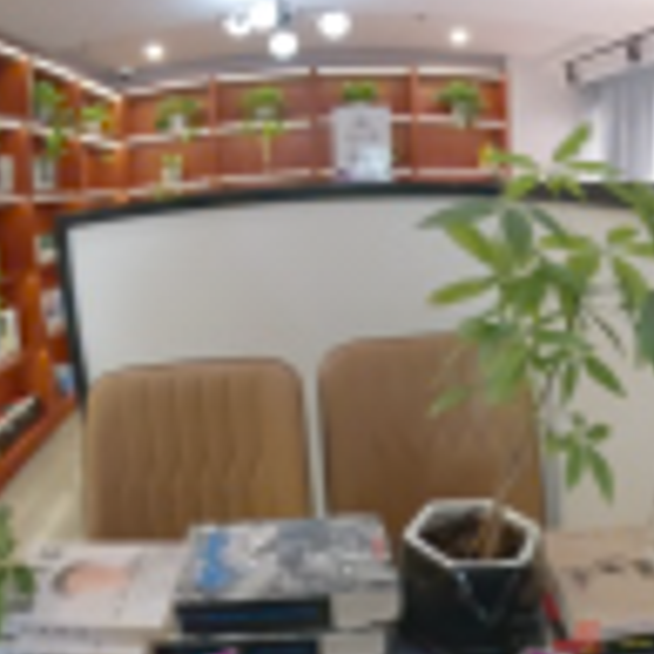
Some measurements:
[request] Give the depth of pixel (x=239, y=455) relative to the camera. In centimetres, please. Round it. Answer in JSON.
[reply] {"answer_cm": 101}
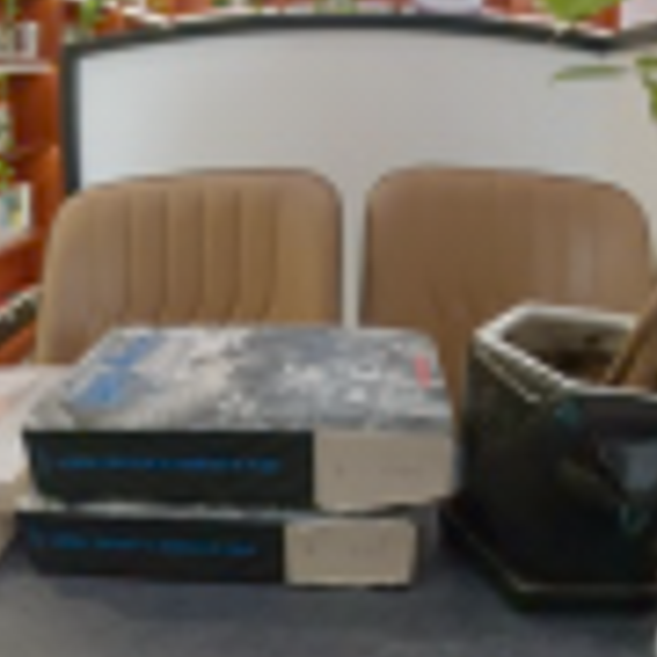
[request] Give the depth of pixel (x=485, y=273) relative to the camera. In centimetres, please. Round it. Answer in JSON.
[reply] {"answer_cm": 82}
